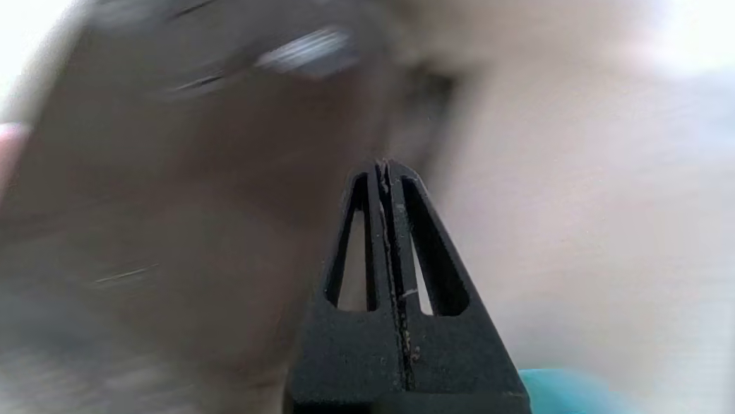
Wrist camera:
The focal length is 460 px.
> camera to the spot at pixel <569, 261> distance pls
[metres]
0.384
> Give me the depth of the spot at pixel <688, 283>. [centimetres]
36.4
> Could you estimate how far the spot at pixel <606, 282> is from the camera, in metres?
0.374
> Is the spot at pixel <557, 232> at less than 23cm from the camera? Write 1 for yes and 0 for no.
0
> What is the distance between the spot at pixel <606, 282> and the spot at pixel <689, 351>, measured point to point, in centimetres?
7.0
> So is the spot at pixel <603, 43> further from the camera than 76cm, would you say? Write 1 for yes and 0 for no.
0
